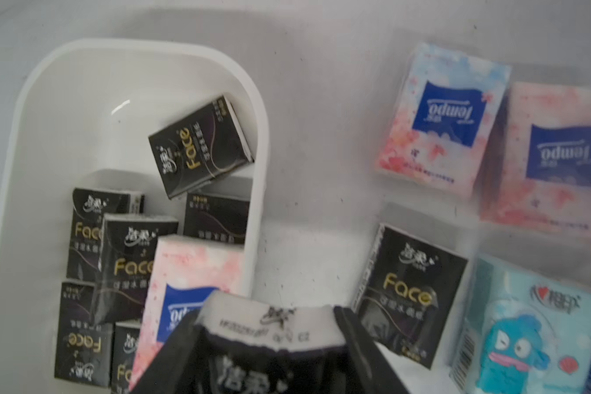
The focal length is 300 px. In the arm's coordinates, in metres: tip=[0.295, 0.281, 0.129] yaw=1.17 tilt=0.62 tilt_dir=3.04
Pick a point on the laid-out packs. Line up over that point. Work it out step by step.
Laid-out packs: at (551, 161)
Where the gripper would land: (272, 325)
Error right in the picture ≈ 0.134 m
Error up in the picture ≈ 0.057 m
Picture right, in the arm's axes = (cos(yaw), sin(yaw)) = (cos(1.17), sin(1.17)) = (0.390, 0.921)
Picture up, in the arm's axes = (-sin(yaw), cos(yaw)) = (-0.921, 0.390)
Move = error right · picture right + error up · picture up = 0.134 · (0.390, 0.921) + 0.057 · (-0.921, 0.390) = (0.000, 0.146) m
Target = tip + move = (0.295, 0.281) + (0.000, 0.146) = (0.295, 0.427) m
Length of the move = √(0.000² + 0.146²) = 0.146 m
Lined up before moving (within 0.02 m)? 0.146 ≥ 0.02, so no
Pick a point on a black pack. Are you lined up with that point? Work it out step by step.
Black pack: at (271, 371)
Where the gripper would land: (272, 325)
Error right in the picture ≈ 0.006 m
Error up in the picture ≈ 0.002 m
Picture right, in the arm's axes = (cos(yaw), sin(yaw)) = (cos(1.17), sin(1.17)) = (0.390, 0.921)
Picture up, in the arm's axes = (-sin(yaw), cos(yaw)) = (-0.921, 0.390)
Move = error right · picture right + error up · picture up = 0.006 · (0.390, 0.921) + 0.002 · (-0.921, 0.390) = (0.000, 0.006) m
Target = tip + move = (0.295, 0.281) + (0.000, 0.006) = (0.295, 0.287) m
Length of the move = √(0.000² + 0.006²) = 0.006 m
Lined up (within 0.02 m)? 0.006 < 0.02, so yes
